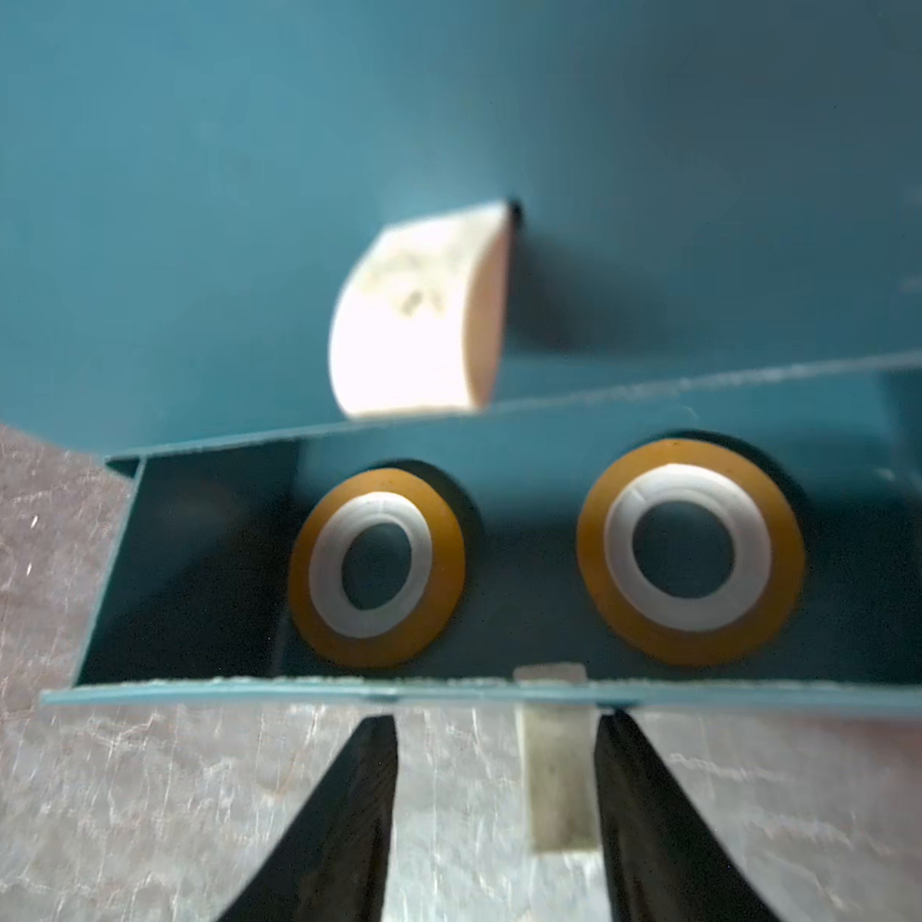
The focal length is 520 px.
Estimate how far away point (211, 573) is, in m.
0.136
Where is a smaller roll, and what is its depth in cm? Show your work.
Position in the image: (366, 638)
Opposite edges: (306, 640), (445, 501)
Size in pixels = sqrt((445 - 306)^2 + (640 - 501)^2) = 197 px
Real size ≈ 5.4 cm
Distance from the camera = focal length * real size / size in pixels = 520 * 5.4 / 197 = 14.3 cm
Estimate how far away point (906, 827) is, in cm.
16.7
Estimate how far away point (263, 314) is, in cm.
6.5
